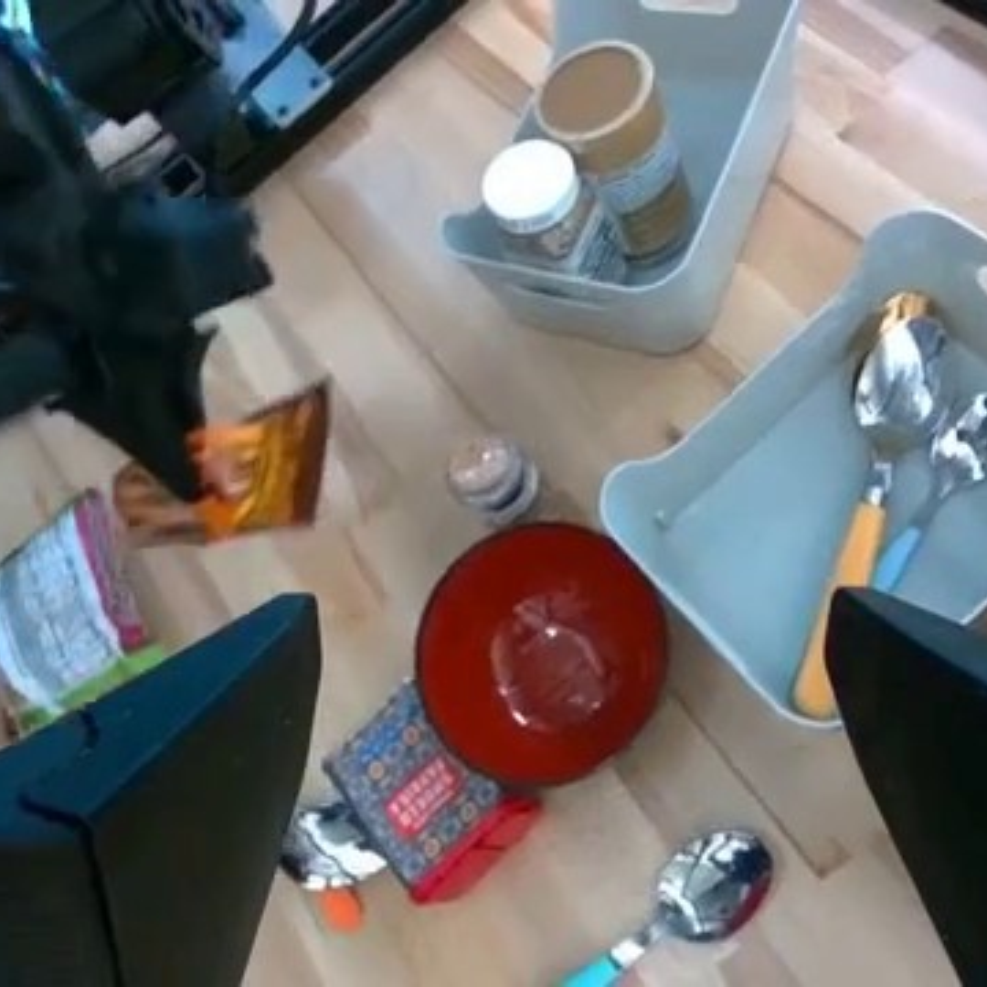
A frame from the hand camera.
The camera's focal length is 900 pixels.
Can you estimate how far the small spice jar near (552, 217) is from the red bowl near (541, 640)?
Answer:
About 7.6in.
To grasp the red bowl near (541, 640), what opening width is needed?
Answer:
About 4.3in.
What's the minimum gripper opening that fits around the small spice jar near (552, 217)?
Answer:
About 1.9in.
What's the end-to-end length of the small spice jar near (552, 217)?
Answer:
About 2.9in.
